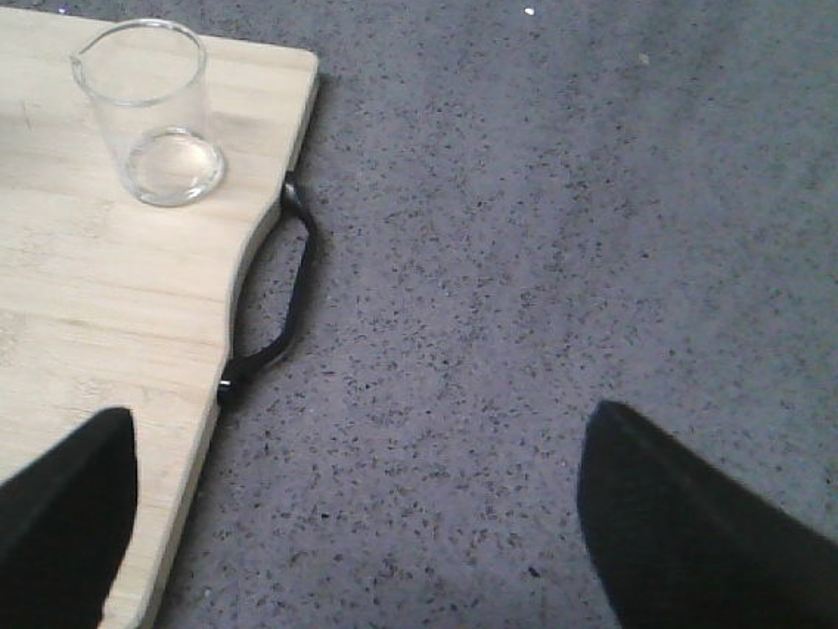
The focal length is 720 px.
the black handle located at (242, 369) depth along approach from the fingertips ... 13.8 centimeters
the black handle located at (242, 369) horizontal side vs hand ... Left
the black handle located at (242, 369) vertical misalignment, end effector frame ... Down by 6.1 centimeters
